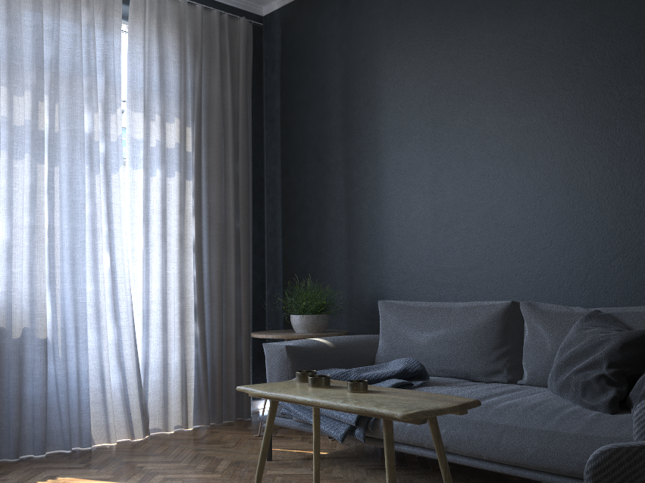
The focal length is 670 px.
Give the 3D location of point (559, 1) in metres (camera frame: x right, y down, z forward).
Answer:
(1.17, -1.18, 3.30)

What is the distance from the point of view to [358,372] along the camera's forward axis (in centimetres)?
309

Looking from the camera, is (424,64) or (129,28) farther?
(129,28)

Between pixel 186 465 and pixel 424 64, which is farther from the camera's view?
pixel 424 64

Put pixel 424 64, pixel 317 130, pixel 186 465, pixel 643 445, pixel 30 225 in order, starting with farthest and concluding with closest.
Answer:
pixel 317 130 → pixel 424 64 → pixel 30 225 → pixel 186 465 → pixel 643 445

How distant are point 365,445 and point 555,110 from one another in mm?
2026

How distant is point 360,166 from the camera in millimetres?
4282

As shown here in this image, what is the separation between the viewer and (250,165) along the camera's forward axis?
4.75m

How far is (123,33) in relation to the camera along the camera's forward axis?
4573 mm

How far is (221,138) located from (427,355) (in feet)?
6.94

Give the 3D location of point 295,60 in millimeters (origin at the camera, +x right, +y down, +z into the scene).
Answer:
(-195, -1291, 4814)

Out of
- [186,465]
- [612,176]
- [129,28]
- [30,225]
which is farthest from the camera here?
[129,28]

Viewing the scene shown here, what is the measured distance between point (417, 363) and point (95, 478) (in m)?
1.59

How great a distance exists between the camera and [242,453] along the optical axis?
11.7ft

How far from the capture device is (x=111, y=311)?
3946mm

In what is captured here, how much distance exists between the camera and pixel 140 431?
395 cm

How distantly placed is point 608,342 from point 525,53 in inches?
67.0

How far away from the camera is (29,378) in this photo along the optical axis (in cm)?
363

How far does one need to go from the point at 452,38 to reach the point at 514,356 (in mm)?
1825

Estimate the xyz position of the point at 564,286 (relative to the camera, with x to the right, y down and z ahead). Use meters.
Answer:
(1.17, 0.22, 3.22)

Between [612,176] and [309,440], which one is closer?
[612,176]

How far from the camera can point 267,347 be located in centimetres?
346

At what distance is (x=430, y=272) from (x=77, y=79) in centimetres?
231
